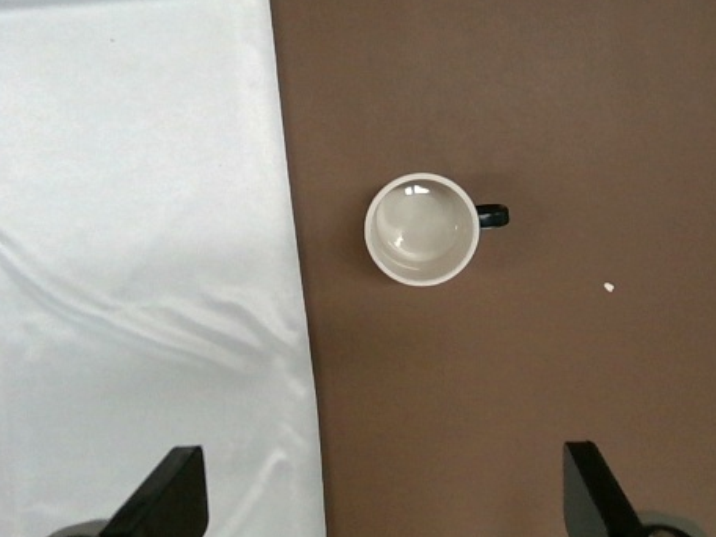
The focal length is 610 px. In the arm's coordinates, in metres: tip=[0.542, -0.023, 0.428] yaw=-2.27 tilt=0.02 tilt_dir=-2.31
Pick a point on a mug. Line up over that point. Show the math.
Mug: at (424, 225)
Going straight down, the gripper lands at: (403, 242)
Error right in the picture ≈ 0.021 m
Error up in the picture ≈ 0.016 m
Picture right, in the arm's axes = (cos(yaw), sin(yaw)) = (cos(-2.27), sin(-2.27)) = (-0.644, -0.765)
Picture up, in the arm's axes = (-sin(yaw), cos(yaw)) = (0.765, -0.644)
Move = error right × picture right + error up × picture up = 0.021 × (-0.644, -0.765) + 0.016 × (0.765, -0.644) = (-0.001, -0.026) m
New position = tip + move = (0.542, -0.023) + (-0.001, -0.026) = (0.541, -0.049) m
Length of the move = √((-0.001)² + (-0.026)²) = 0.026 m
Lined up already (within 0.02 m)? 0.026 ≥ 0.02, so no
